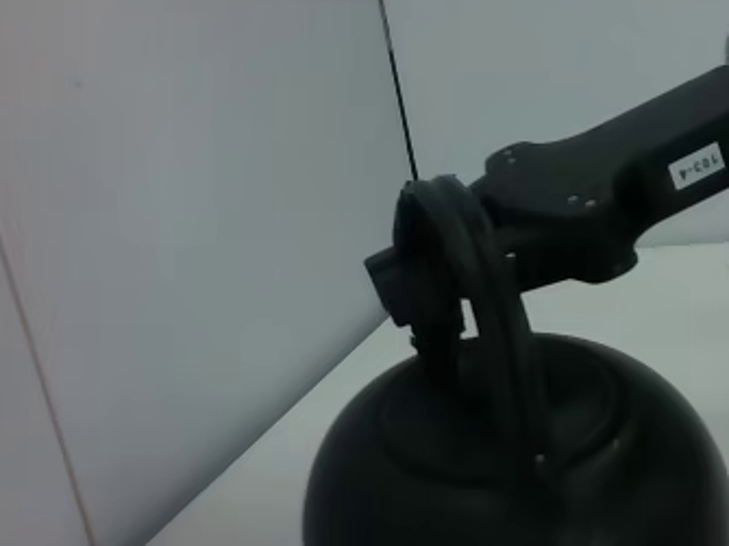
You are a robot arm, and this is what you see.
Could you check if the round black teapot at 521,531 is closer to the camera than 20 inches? Yes.
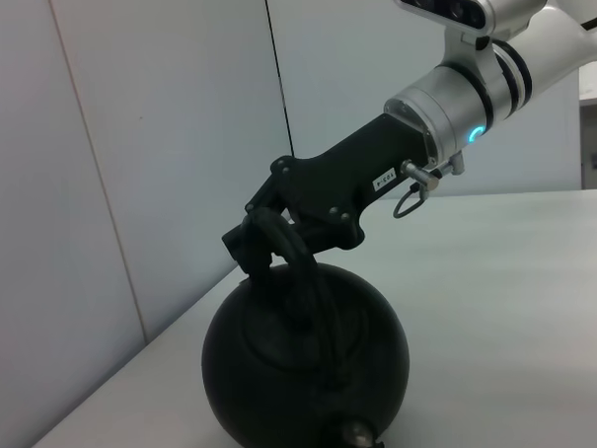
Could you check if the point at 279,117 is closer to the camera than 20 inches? No.
